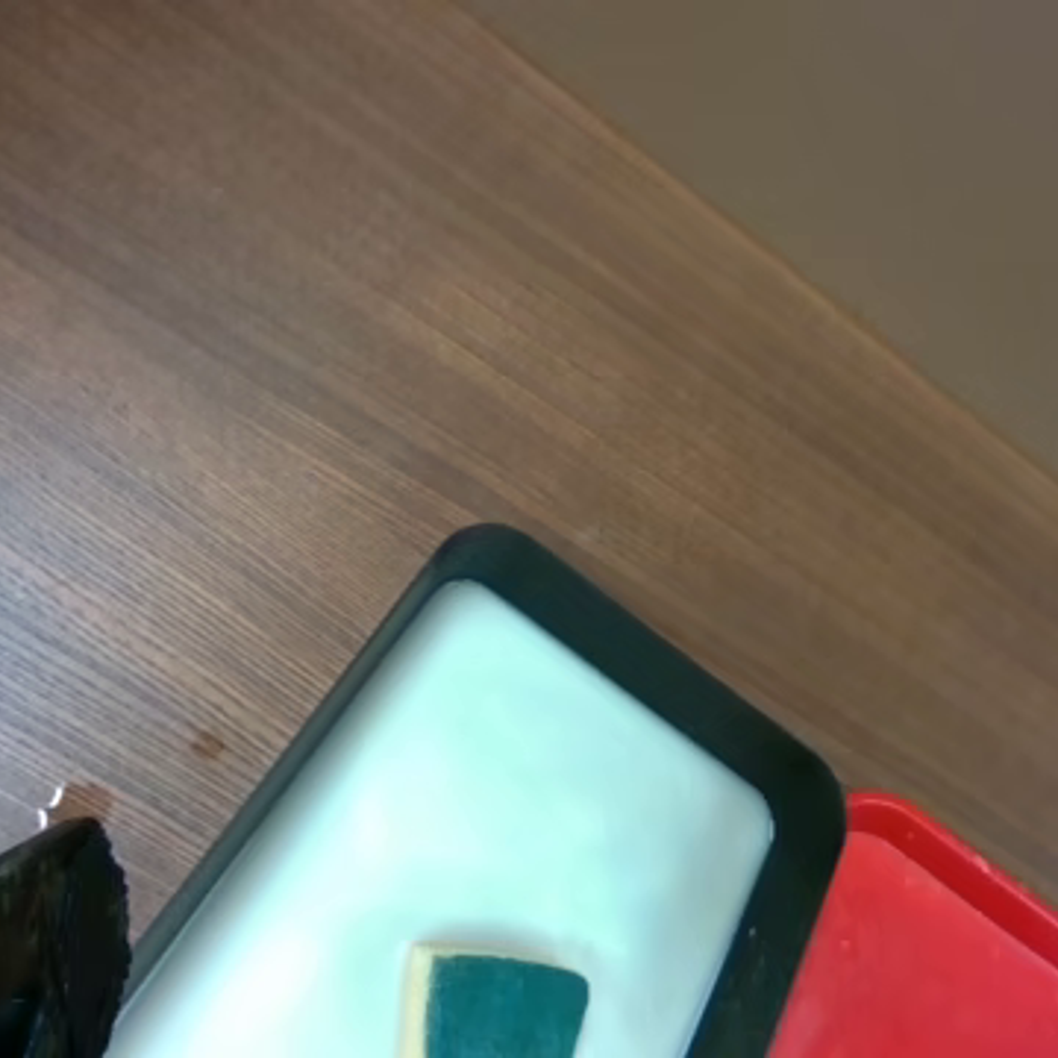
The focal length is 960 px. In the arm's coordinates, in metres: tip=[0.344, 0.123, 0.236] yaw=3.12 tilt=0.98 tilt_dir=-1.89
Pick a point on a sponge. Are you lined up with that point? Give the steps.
Sponge: pixel (492, 1003)
Where the gripper would land, going straight down: (283, 956)
Error right in the picture ~ 0.061 m
Error up in the picture ~ -0.013 m
Picture right, in the arm's axes = (cos(yaw), sin(yaw)) = (cos(3.12), sin(3.12)) = (-1.000, 0.022)
Picture up, in the arm's axes = (-sin(yaw), cos(yaw)) = (-0.022, -1.000)
Move = error right * picture right + error up * picture up = 0.061 * (-1.000, 0.022) + (-0.013) * (-0.022, -1.000) = (-0.061, 0.014) m
Goal = tip + move = (0.344, 0.123) + (-0.061, 0.014) = (0.283, 0.137) m
Distance to move = sqrt((-0.061)**2 + 0.014**2) = 0.063 m
Lined up (within 0.02 m)? 0.063 >= 0.02, so no
